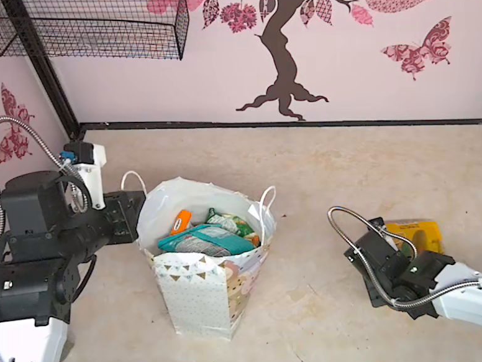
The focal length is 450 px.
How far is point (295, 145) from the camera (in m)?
1.199
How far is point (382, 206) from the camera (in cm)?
107.2
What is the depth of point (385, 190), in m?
1.101
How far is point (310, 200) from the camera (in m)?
1.093
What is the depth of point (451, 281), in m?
0.583
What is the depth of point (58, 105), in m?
1.161
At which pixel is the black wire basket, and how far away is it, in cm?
(52, 20), 122.8 cm
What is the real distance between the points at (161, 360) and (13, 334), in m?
0.465
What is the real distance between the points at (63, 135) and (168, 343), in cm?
67.1
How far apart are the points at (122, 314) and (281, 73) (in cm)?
68.2
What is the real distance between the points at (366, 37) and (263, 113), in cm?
34.5
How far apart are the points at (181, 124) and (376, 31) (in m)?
0.578
